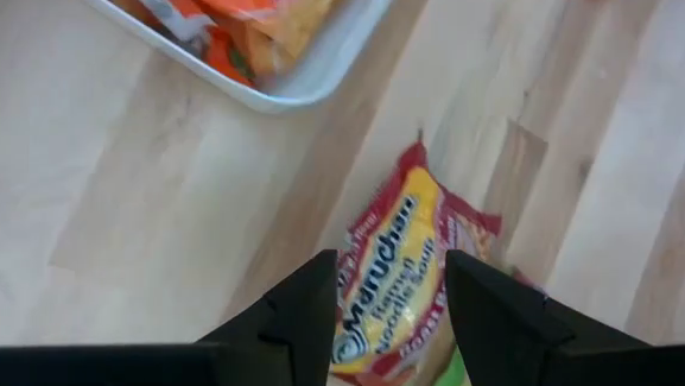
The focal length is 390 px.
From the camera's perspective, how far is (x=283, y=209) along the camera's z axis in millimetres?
238

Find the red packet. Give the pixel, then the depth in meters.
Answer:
[397, 285], 0.199 meters

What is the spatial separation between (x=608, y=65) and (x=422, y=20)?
158 mm

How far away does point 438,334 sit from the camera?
263 mm

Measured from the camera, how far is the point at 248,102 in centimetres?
22.1

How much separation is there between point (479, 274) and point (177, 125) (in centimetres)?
19.5

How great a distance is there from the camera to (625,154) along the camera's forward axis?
0.30m

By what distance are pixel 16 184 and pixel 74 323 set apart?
81 mm

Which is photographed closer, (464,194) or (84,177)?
(84,177)

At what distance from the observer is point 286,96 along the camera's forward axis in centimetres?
23.6

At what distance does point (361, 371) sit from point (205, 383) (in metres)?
0.18

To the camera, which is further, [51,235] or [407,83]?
[407,83]

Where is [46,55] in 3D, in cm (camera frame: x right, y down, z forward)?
(-15.7, -7.3, 20.9)

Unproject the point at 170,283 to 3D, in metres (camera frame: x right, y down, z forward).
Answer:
(-0.100, 0.053, 0.225)

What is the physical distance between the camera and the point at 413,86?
255 millimetres

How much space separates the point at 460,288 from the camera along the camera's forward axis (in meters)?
0.09

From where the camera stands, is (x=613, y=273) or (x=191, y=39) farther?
(x=613, y=273)

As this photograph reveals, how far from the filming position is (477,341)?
0.268ft
